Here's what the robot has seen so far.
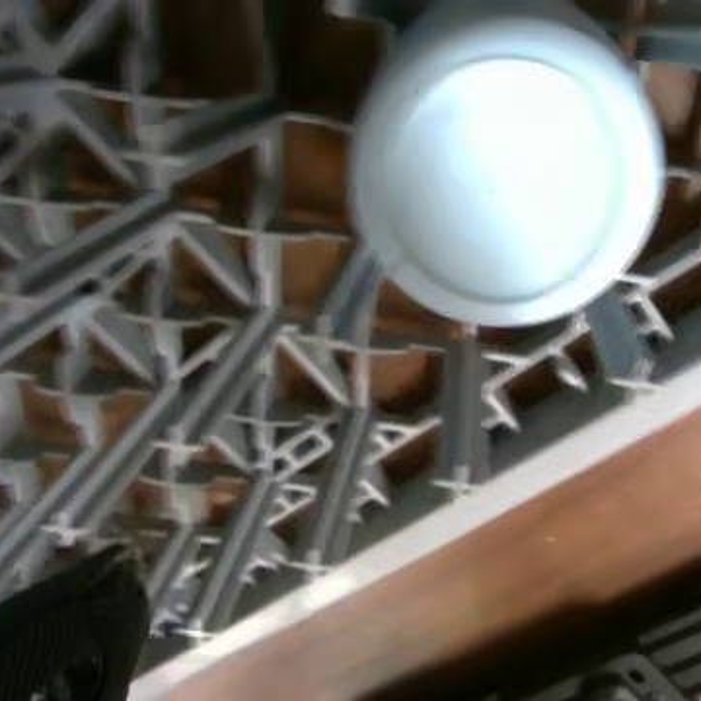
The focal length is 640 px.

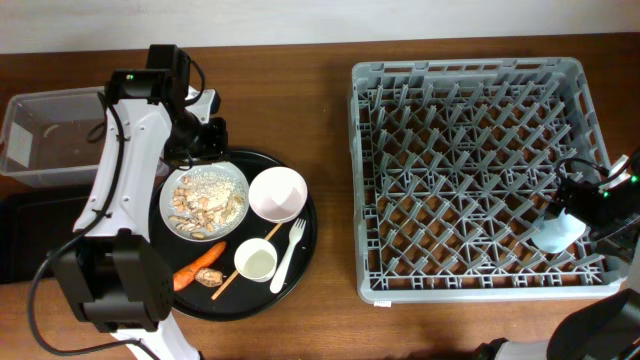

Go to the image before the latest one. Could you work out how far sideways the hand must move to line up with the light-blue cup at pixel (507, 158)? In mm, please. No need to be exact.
11 mm right
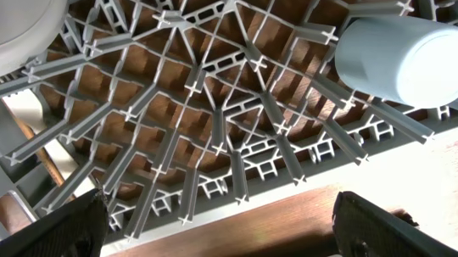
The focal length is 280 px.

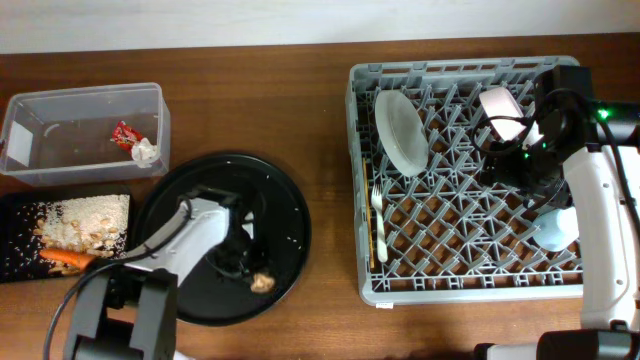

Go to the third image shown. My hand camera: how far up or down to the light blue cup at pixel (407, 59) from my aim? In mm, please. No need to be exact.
22 mm up
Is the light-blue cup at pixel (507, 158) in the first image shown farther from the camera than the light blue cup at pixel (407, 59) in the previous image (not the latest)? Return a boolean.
false
